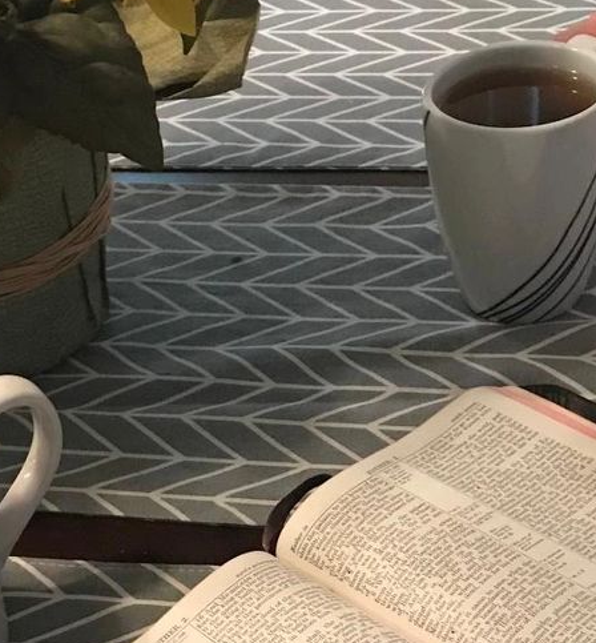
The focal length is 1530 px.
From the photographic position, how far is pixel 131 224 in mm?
970

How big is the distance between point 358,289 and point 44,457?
0.90 feet

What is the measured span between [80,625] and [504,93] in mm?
381

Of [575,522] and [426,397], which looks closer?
[575,522]

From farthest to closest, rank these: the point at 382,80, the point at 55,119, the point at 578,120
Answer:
the point at 382,80, the point at 578,120, the point at 55,119

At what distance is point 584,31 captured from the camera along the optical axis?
91 centimetres

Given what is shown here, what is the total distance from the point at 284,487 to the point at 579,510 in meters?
0.15

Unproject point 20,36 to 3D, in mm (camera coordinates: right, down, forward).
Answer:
(-116, -119, 646)

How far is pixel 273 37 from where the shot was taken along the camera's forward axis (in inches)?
45.6

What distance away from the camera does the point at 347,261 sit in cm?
92

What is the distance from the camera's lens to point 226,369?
840mm

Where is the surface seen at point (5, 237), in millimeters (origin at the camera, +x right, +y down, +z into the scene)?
(-145, -42, 762)

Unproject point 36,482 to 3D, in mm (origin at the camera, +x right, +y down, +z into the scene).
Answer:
(-117, 72, 676)

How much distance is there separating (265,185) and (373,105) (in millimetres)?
116

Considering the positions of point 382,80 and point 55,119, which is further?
point 382,80

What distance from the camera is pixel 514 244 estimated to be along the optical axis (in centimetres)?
82

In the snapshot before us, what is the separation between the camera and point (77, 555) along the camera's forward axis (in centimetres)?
72

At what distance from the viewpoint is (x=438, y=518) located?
69cm

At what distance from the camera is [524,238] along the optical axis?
813mm

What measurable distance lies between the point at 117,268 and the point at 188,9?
313 mm

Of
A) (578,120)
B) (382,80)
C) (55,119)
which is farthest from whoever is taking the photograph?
(382,80)

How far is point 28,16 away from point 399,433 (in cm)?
27

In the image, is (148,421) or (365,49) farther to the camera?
(365,49)
